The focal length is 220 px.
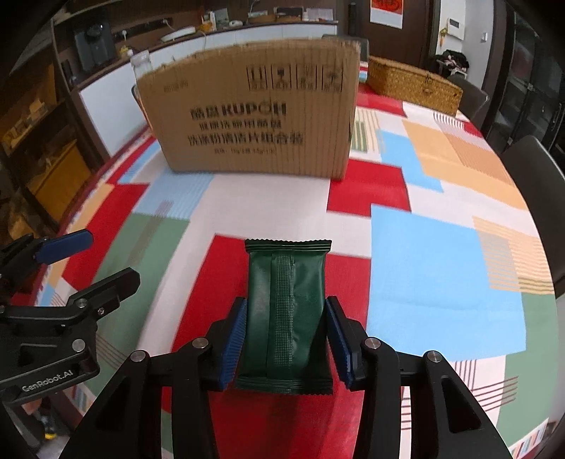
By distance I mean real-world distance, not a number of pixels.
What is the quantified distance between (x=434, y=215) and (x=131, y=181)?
0.440 meters

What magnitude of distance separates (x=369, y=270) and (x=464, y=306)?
0.355ft

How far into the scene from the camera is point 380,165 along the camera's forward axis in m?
0.259

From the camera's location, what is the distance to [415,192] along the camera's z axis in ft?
0.754

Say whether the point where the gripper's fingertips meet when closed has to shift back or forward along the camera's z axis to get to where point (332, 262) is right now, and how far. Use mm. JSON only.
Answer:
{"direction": "forward", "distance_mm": 58}

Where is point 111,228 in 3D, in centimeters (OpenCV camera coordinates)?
(-24.4, -2.1, 23.1)

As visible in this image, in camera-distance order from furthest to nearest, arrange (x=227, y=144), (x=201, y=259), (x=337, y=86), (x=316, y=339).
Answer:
1. (x=227, y=144)
2. (x=201, y=259)
3. (x=337, y=86)
4. (x=316, y=339)

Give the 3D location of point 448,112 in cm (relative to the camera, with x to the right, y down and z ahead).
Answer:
(45.4, -36.4, 39.4)

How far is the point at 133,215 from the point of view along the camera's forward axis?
0.780 feet

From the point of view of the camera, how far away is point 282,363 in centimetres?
10.1

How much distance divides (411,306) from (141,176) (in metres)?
0.401

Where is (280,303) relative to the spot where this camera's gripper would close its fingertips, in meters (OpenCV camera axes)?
(-0.004, -0.004, -0.014)

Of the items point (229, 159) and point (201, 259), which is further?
point (229, 159)

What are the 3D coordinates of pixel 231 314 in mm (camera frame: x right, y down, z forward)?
(-27, 35, 100)

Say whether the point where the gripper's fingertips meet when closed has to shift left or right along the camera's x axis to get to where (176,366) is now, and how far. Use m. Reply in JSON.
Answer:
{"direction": "left", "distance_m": 0.040}

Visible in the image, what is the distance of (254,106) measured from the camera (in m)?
0.175

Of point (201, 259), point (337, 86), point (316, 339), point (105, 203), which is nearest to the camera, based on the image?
point (316, 339)

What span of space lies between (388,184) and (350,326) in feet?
0.682

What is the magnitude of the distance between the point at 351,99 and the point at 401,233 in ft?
0.453

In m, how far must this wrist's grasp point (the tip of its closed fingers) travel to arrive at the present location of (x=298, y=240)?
0.084

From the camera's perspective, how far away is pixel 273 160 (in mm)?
231

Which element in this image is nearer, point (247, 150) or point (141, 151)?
point (247, 150)

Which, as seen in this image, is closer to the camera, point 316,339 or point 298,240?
point 316,339

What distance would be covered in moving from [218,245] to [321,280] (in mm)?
121

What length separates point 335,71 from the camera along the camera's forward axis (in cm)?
13.3

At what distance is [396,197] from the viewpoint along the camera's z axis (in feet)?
0.741

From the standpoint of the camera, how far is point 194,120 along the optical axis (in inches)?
7.63
